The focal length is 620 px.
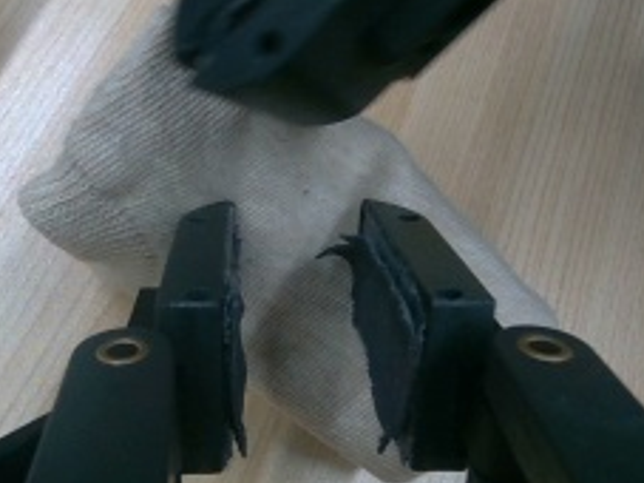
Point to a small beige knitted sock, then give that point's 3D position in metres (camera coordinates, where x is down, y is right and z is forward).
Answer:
(222, 177), at (-0.009, -0.015, 0.089)

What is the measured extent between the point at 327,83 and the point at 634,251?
0.387 feet

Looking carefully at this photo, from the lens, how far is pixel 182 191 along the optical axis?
8.9cm

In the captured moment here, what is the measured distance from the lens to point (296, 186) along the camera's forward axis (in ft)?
0.301

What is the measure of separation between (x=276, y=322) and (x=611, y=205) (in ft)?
0.345

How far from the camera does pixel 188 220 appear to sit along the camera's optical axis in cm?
8.5

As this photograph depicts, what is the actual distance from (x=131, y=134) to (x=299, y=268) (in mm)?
31

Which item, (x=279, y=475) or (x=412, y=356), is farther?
(x=279, y=475)

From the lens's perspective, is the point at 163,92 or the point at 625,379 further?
the point at 625,379

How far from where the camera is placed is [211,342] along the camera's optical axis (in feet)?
0.206

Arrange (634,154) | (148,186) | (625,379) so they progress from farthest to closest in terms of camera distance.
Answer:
(634,154), (625,379), (148,186)

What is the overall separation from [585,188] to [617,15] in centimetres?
5.6

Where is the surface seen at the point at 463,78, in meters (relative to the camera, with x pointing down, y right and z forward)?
(-0.042, 0.036, 0.166)

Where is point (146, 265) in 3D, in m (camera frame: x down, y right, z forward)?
(0.004, -0.028, 0.097)

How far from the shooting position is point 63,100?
14.2cm

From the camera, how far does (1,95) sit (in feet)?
0.457

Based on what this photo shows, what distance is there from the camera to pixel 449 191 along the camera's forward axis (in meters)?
0.154

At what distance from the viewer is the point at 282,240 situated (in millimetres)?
92
